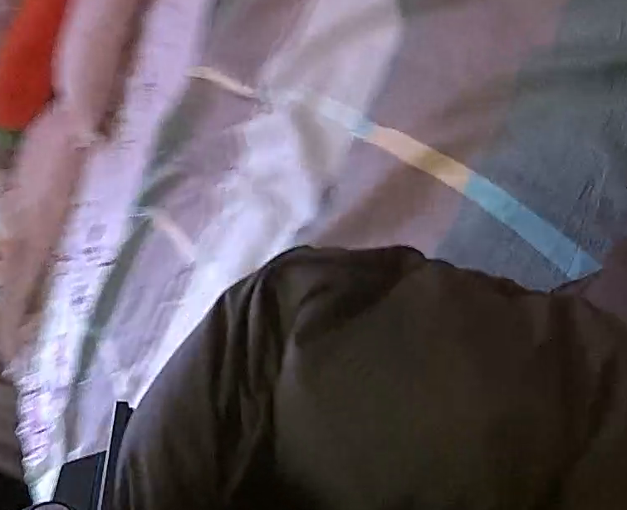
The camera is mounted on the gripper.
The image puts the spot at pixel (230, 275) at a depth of 18.7 in.
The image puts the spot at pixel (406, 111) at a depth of 13.4 in.
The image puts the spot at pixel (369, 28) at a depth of 15.1 in.
